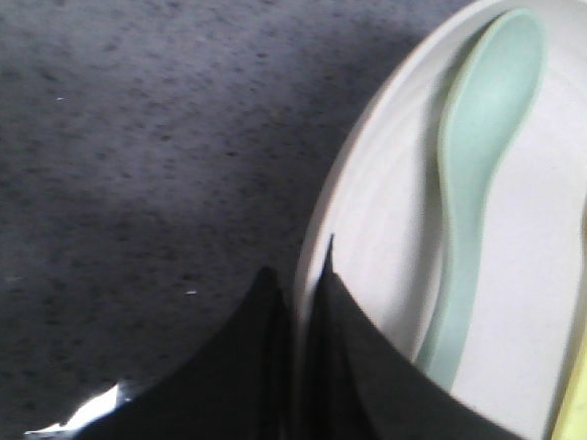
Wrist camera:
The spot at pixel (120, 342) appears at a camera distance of 16.3 centimetres.
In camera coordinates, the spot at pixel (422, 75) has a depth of 15.4 centimetres.
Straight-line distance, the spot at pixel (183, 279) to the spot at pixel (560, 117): 16.3 centimetres.
